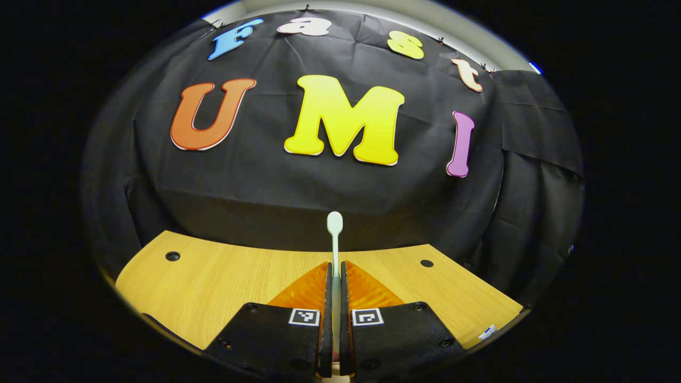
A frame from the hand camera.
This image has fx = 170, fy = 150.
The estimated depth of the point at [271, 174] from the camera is 438 mm.
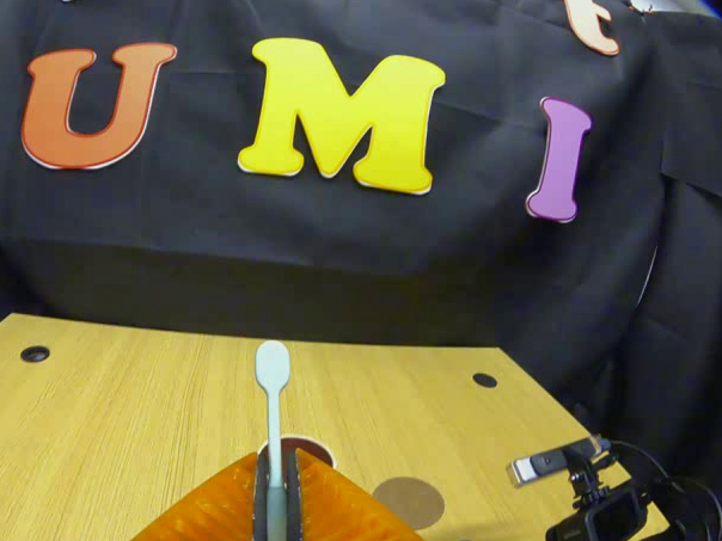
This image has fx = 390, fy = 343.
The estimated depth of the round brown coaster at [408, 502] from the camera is 366 mm.
